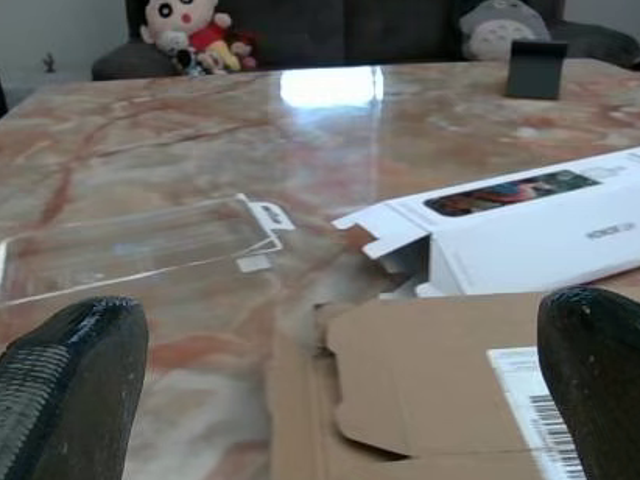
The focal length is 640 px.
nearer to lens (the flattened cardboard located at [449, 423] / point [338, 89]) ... the flattened cardboard located at [449, 423]
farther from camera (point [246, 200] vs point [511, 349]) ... point [246, 200]
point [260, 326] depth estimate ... 36.2cm
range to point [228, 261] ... 43.2cm
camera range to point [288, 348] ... 34.0cm
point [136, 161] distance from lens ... 63.5cm
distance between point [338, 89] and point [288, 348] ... 60.1cm
